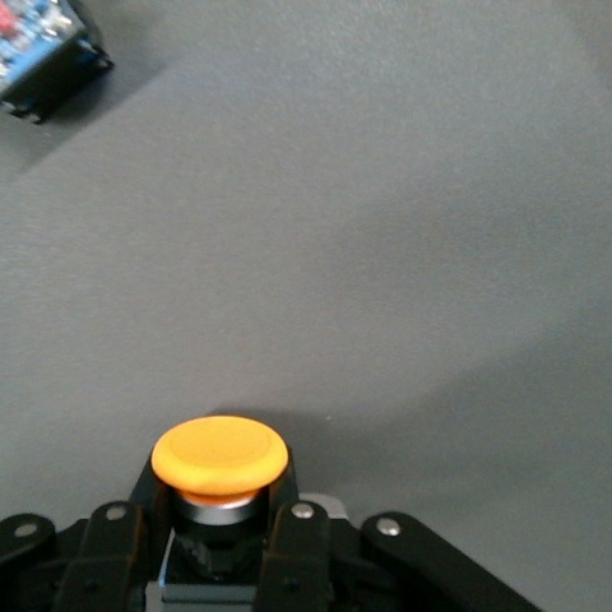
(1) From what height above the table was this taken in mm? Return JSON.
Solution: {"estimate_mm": 161}
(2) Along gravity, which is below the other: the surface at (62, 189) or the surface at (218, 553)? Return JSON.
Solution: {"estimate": "surface at (62, 189)"}
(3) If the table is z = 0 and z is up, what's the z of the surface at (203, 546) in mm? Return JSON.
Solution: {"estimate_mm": 40}
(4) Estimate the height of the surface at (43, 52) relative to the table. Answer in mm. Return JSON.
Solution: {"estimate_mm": 27}
